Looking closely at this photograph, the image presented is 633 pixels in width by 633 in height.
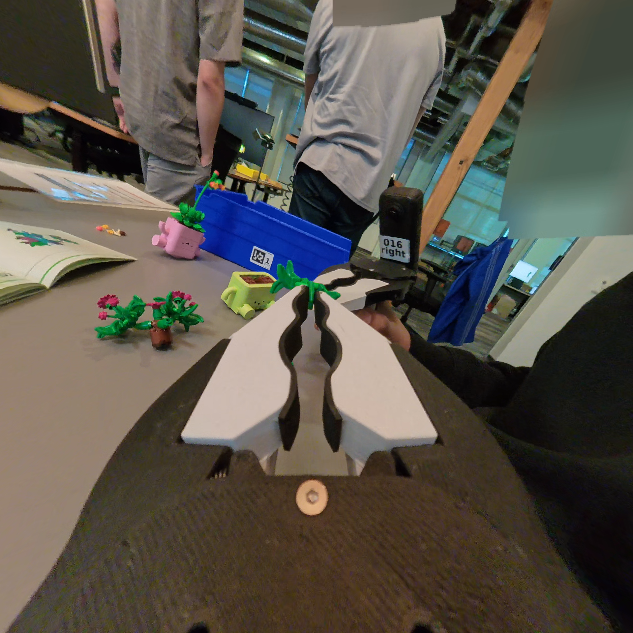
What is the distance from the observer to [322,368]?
0.301m

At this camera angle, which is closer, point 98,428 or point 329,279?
point 98,428

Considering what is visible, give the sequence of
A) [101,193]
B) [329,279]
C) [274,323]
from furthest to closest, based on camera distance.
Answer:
[101,193] > [329,279] > [274,323]

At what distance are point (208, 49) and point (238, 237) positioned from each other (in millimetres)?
854

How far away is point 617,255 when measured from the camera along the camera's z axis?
222.5 cm

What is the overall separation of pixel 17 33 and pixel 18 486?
471mm

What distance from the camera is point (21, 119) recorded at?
128.39 inches

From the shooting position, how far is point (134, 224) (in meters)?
0.473

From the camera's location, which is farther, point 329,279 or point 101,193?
point 101,193

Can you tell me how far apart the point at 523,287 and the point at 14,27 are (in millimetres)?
6003

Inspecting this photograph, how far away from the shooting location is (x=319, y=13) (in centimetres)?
88.5

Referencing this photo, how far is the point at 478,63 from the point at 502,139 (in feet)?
5.324

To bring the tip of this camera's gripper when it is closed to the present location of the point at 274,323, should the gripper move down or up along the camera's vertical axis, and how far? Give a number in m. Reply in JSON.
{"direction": "down", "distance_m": 0.017}

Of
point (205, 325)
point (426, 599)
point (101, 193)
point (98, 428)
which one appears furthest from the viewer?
point (101, 193)

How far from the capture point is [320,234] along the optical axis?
62.2 cm

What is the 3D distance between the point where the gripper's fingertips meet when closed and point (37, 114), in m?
6.592

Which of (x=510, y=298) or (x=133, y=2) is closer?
(x=133, y=2)

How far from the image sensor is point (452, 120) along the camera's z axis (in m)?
3.756

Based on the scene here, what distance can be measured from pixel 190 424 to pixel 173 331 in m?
0.222

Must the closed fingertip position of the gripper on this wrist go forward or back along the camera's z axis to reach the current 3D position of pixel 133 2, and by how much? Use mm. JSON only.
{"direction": "forward", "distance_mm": 685}

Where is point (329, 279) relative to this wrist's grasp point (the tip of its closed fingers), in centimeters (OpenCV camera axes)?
(1.3, -2.3, 11.4)

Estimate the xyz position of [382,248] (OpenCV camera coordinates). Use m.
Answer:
(0.080, -0.083, 0.324)

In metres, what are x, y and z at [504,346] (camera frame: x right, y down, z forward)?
(1.918, 0.301, 2.713)

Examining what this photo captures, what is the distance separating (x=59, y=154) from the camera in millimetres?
3375

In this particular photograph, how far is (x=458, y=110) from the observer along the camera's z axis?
11.557 ft

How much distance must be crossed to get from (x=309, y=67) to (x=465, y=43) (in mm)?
3506

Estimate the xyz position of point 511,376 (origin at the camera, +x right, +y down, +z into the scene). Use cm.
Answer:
(25.9, 8.0, 35.3)
